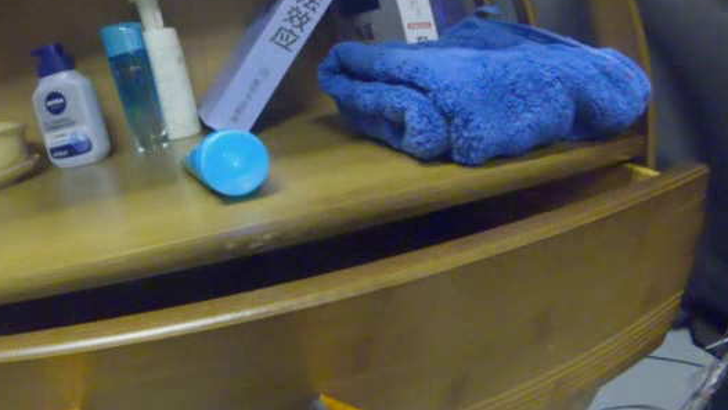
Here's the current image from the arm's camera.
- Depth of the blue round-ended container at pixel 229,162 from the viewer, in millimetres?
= 200
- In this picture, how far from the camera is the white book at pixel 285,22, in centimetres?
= 34.0
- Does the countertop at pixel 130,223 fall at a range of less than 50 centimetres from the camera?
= Yes.
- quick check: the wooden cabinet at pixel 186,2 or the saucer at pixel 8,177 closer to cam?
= saucer
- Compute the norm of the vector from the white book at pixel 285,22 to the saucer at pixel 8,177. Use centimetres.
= 31.1
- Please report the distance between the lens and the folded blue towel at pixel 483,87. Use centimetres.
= 20.9
